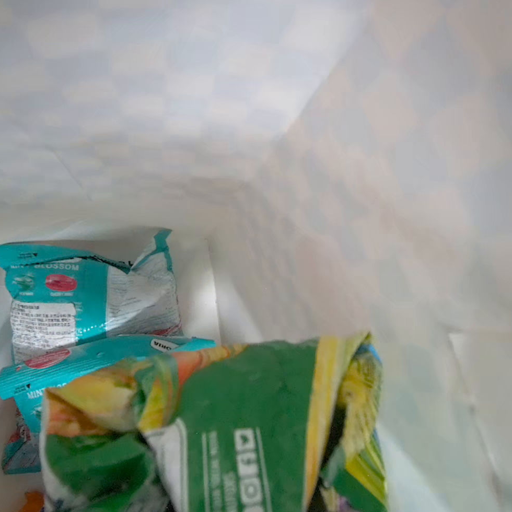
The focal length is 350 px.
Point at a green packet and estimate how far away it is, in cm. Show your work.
Pixel: (222, 430)
Edges: (40, 450), (380, 450)
Size in the image = 380 - 40 = 340 px
Actual size ≈ 7.5 cm
Distance = focal length · actual size / size in the image = 350 · 7.5 / 340 = 7.7 cm
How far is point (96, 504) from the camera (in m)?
0.068
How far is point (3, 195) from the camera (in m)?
0.144
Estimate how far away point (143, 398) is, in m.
0.080
